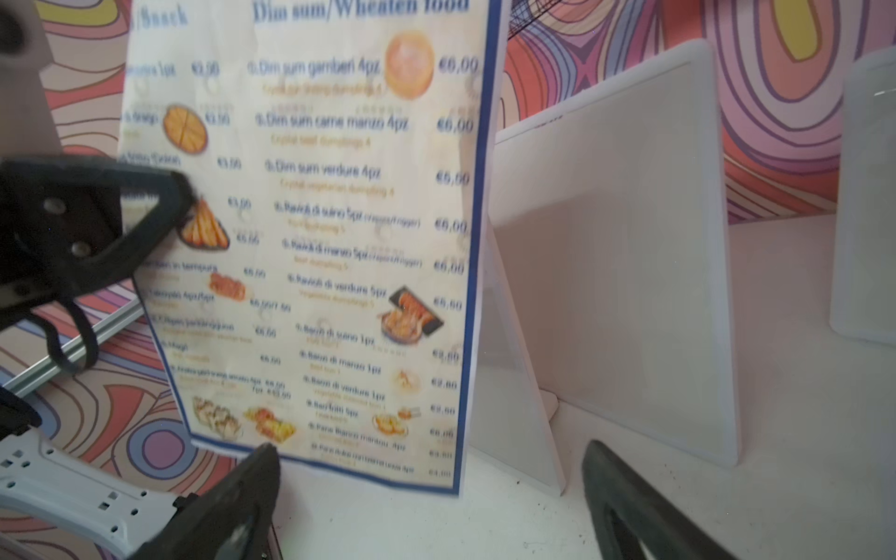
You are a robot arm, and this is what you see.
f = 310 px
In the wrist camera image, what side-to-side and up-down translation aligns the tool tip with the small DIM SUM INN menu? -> 5.5 centimetres to the left; 8.9 centimetres up
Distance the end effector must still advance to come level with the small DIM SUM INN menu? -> ~9.7 centimetres
